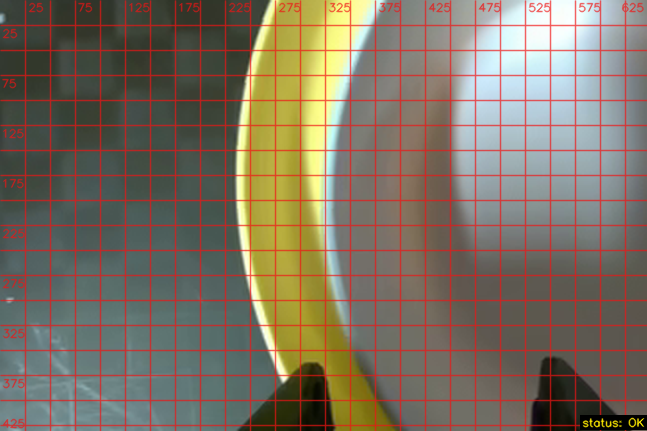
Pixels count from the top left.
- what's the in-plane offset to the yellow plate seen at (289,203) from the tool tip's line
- 1.0 inches left and 0.6 inches up, then it's aligned.
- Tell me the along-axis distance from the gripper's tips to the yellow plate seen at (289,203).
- 1.5 inches along the approach axis.
